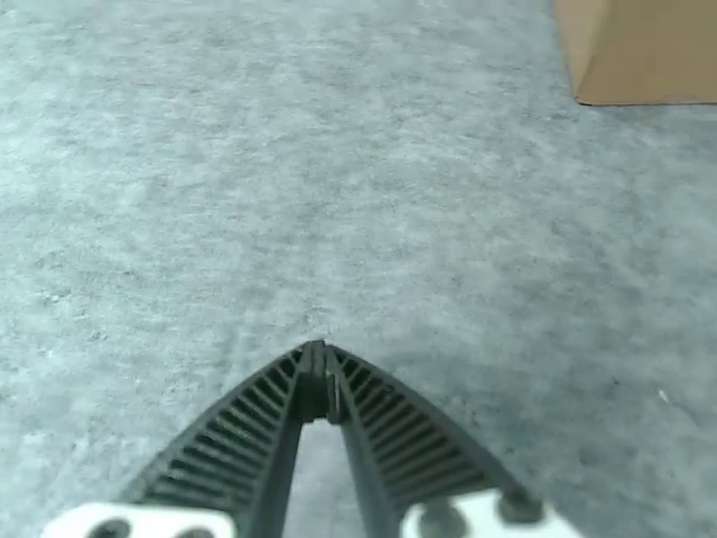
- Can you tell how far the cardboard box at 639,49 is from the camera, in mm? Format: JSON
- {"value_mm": 210}
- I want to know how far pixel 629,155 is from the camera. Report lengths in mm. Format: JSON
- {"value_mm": 220}
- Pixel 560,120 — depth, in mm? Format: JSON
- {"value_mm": 231}
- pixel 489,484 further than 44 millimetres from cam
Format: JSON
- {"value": true}
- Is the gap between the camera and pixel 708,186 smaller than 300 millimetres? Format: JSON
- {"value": true}
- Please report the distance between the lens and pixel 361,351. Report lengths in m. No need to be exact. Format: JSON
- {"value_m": 0.19}
